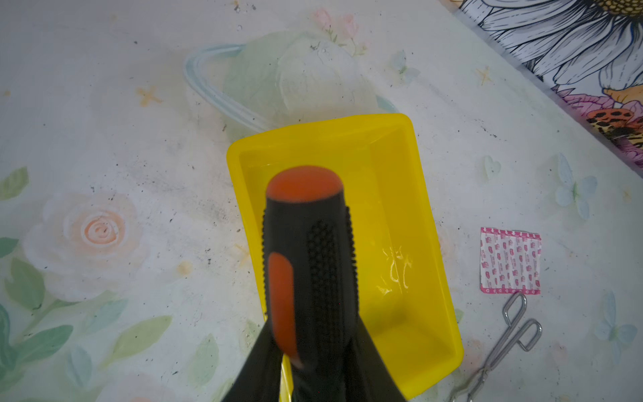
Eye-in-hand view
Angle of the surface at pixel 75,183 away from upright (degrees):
90
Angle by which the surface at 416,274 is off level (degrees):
86
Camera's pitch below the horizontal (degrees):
73
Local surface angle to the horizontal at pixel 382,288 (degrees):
1
